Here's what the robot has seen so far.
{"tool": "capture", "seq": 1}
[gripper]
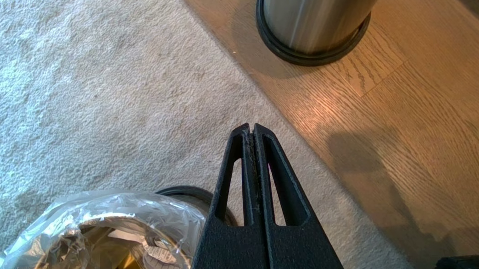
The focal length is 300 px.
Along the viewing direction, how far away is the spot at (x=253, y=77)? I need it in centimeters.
62cm
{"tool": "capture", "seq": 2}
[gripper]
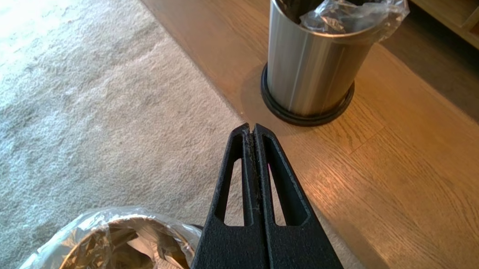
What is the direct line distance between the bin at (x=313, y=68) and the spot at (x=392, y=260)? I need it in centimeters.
42cm
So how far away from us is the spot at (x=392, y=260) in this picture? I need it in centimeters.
60cm
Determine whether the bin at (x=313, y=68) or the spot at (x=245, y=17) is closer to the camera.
The bin at (x=313, y=68)
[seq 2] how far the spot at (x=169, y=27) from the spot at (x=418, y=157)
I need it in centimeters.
73cm
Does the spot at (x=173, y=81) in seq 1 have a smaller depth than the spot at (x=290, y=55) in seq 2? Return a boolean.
False
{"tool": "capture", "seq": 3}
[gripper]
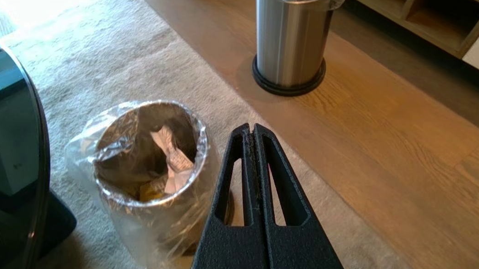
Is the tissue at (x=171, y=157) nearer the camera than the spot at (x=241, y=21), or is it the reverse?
The tissue at (x=171, y=157)
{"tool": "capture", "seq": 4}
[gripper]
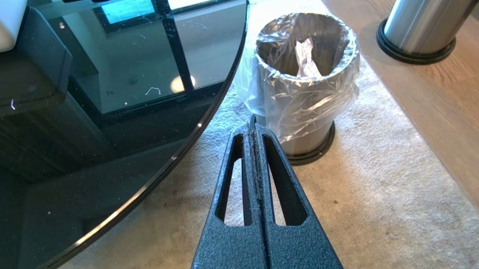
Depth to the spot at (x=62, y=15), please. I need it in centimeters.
47cm
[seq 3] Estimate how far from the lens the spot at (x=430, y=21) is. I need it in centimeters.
85cm
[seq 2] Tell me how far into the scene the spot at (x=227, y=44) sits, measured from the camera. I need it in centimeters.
83cm
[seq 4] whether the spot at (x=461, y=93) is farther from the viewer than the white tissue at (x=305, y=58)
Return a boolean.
True
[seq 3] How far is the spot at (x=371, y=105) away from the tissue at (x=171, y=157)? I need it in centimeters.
61cm
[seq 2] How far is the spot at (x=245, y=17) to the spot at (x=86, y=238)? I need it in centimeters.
72cm
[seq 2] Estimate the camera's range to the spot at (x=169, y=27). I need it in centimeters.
87cm
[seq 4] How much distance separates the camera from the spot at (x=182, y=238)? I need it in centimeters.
68cm
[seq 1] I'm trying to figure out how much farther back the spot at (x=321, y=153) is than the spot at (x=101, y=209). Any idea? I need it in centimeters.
29cm
